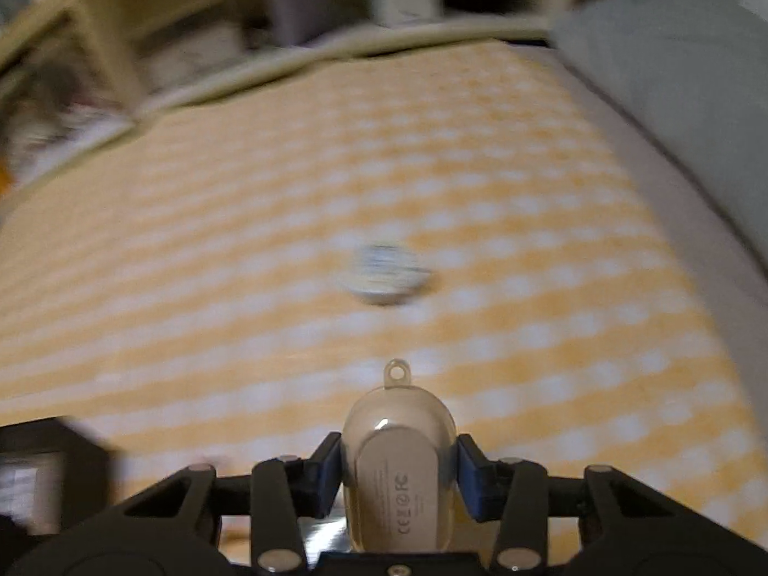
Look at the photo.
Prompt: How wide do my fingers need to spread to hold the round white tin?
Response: 0.050 metres

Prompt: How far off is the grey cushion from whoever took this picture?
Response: 0.273 metres

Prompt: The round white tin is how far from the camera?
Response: 0.273 metres

